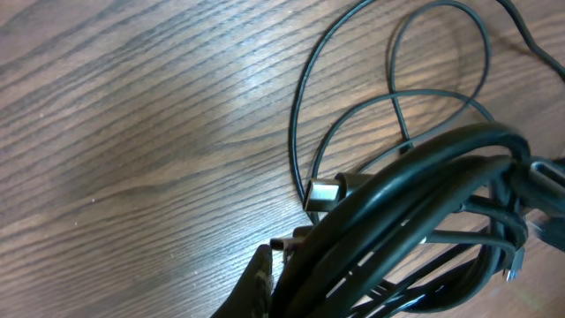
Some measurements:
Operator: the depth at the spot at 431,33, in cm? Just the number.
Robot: 22.0
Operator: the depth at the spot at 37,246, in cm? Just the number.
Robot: 18.5
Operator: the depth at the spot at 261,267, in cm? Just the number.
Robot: 7.6
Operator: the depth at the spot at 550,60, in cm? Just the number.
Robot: 25.2
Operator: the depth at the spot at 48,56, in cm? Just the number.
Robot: 16.5
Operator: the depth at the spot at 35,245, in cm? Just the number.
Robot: 18.5
